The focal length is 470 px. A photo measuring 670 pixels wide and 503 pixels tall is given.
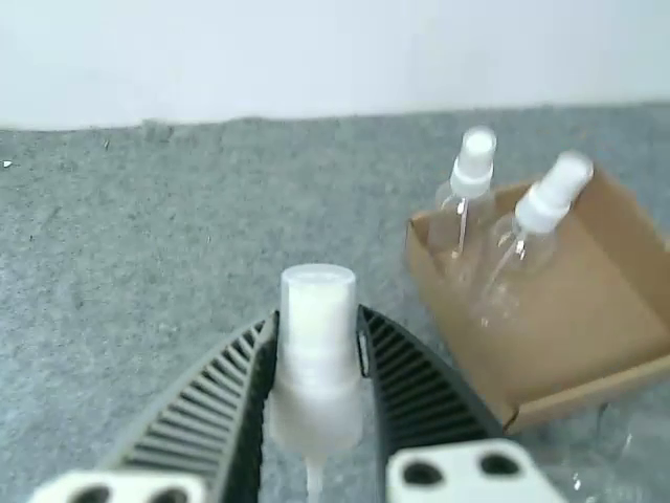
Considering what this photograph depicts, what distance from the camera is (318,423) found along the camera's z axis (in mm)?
131

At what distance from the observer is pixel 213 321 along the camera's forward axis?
0.346m

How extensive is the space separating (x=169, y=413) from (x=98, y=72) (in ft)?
1.650

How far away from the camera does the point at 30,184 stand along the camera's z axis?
44.6 cm

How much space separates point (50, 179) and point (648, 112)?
58.0 cm

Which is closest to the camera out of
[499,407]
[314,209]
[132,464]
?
[132,464]

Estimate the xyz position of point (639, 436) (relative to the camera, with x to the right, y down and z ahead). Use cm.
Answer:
(18.4, 10.9, 28.4)

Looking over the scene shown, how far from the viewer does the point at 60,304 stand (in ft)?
1.180

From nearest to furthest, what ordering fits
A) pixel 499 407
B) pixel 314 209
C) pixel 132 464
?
pixel 132 464
pixel 499 407
pixel 314 209

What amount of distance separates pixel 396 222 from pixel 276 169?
0.125 metres

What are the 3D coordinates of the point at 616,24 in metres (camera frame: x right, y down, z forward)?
(0.279, -0.227, 0.466)

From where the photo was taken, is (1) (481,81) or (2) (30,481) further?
(1) (481,81)

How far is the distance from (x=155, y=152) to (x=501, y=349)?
1.172 feet

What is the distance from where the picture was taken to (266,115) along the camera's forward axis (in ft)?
1.705

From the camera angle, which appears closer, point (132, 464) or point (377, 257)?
point (132, 464)

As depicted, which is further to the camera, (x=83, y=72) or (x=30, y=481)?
(x=83, y=72)

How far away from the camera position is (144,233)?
1.300 ft

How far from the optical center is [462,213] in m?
0.344

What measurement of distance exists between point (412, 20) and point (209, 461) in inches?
18.48

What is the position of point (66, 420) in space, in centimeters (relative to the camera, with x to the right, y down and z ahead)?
(-17.5, 10.8, 31.0)

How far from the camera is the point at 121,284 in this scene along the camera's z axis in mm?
367

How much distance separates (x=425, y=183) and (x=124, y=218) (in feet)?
0.862

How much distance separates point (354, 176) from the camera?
0.427m
